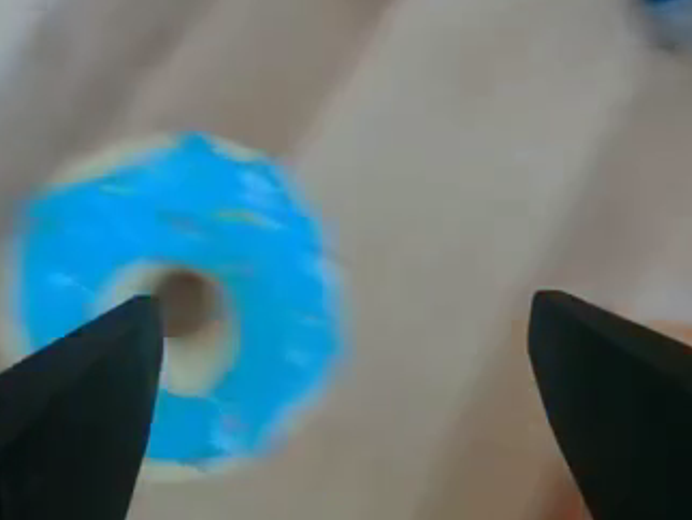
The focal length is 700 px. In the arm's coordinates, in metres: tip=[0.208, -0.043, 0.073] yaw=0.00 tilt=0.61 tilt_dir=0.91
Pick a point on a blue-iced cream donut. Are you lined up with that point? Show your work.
Blue-iced cream donut: pixel (181, 205)
Going straight down, the gripper lands at: (225, 306)
Gap right in the image: about -0.012 m
Gap up in the image: about 0.025 m
Image right, in the arm's axes = (cos(yaw), sin(yaw)) = (cos(0.00), sin(0.00)) = (1.000, 0.000)
Image up, in the arm's axes = (-sin(yaw), cos(yaw)) = (0.000, 1.000)
Move = gap right * image right + gap up * image up = -0.012 * (1.000, 0.000) + 0.025 * (0.000, 1.000) = (-0.012, 0.025) m
Target = tip + move = (0.208, -0.043) + (-0.012, 0.025) = (0.196, -0.018) m
Length of the move = sqrt((-0.012)^2 + 0.025^2) = 0.028 m
Lined up (within 0.02 m)? 0.028 >= 0.02, so no
